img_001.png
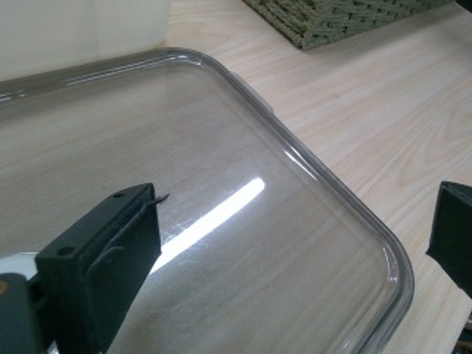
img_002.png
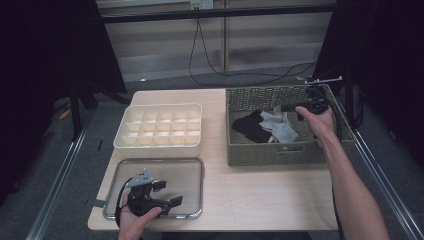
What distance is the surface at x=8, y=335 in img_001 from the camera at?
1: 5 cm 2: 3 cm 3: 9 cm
1
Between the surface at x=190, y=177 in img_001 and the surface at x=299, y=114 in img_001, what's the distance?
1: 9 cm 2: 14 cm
1
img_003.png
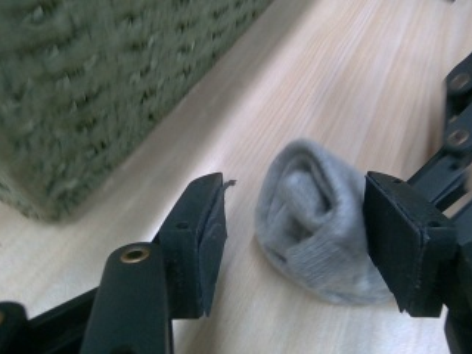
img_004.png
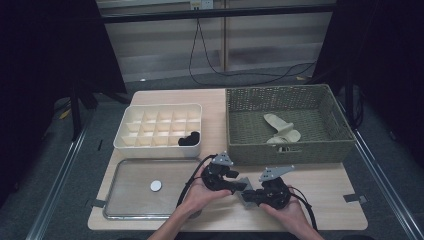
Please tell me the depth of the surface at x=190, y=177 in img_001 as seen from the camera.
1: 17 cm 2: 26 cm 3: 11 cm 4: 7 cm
1
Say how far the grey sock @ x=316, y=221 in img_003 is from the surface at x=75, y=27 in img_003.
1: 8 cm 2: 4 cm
1
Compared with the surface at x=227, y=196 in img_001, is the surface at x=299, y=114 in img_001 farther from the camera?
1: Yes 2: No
1
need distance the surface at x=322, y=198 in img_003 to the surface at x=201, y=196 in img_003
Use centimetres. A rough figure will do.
4 cm
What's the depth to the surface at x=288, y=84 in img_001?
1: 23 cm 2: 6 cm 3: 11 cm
1
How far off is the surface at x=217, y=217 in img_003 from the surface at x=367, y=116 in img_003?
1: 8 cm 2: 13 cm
2
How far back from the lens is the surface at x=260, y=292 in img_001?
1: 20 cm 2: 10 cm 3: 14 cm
3
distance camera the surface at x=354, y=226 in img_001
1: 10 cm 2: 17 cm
2
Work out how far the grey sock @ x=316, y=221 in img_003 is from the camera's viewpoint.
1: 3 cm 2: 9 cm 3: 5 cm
2
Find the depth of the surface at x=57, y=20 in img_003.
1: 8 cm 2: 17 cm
1
